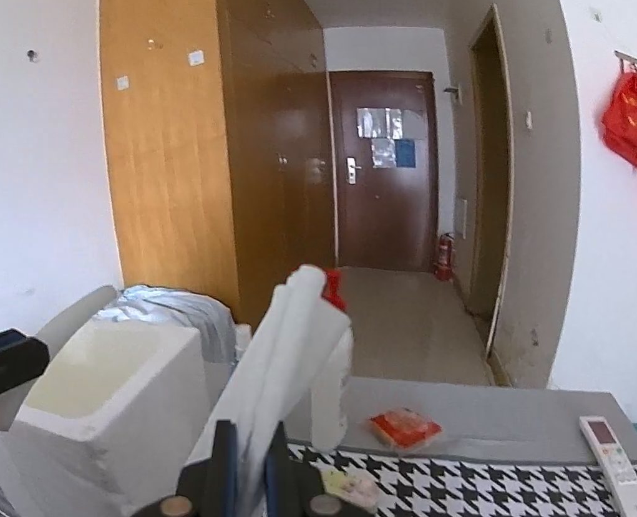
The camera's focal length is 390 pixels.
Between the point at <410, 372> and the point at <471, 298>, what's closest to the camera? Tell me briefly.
The point at <410, 372>, I think.
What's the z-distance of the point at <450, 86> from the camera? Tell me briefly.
I'd say 11.0 feet.
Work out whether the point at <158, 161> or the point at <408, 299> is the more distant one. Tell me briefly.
The more distant is the point at <408, 299>.
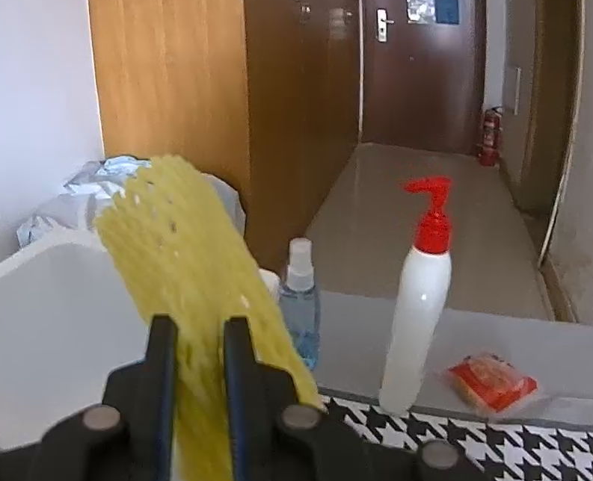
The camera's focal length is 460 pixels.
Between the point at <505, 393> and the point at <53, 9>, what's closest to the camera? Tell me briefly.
The point at <505, 393>, I think.
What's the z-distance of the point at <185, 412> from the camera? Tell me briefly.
I'd say 0.3 feet.
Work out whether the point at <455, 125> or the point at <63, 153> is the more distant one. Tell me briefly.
The more distant is the point at <455, 125>.
